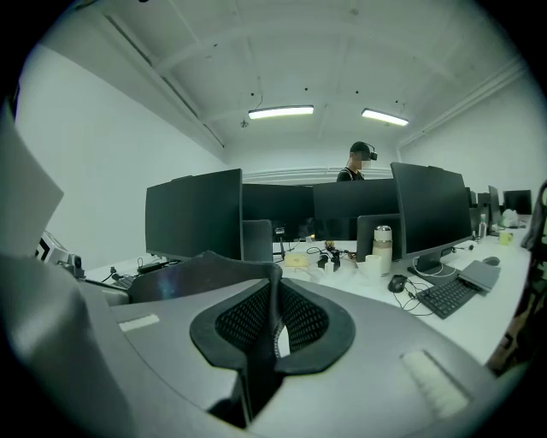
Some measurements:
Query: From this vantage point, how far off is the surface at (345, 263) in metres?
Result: Approximately 0.59m.
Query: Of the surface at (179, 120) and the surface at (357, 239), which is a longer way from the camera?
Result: The surface at (179, 120).
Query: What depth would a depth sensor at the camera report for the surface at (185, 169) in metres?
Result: Approximately 2.05m.
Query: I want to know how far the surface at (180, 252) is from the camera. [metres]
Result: Approximately 0.43m.
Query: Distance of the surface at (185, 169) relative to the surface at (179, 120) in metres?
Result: Approximately 1.01m.
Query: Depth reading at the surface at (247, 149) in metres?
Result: Approximately 3.43m.
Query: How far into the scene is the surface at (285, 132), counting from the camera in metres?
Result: Approximately 3.20m.
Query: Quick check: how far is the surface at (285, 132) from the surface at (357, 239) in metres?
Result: Approximately 3.64m.
